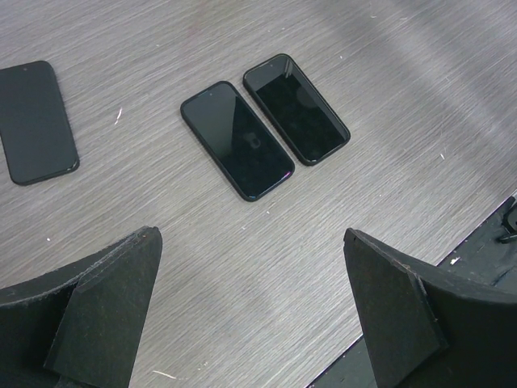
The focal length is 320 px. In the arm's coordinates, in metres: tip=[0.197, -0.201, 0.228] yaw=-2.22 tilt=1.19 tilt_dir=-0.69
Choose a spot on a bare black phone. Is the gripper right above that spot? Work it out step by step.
Bare black phone: at (311, 128)
Going straight down, the gripper lands at: (232, 269)
Error right in the picture ≈ 0.093 m
Error up in the picture ≈ 0.172 m
Picture right, in the arm's axes = (cos(yaw), sin(yaw)) = (cos(-2.22), sin(-2.22)) = (-0.605, -0.797)
Picture up, in the arm's axes = (-sin(yaw), cos(yaw)) = (0.797, -0.605)
Move = error right × picture right + error up × picture up = 0.093 × (-0.605, -0.797) + 0.172 × (0.797, -0.605) = (0.081, -0.178) m
Goal = tip + move = (0.197, -0.201) + (0.081, -0.178) = (0.278, -0.379) m
Length of the move = √(0.081² + (-0.178)²) = 0.196 m
Lined up (within 0.02 m)? 0.196 ≥ 0.02, so no
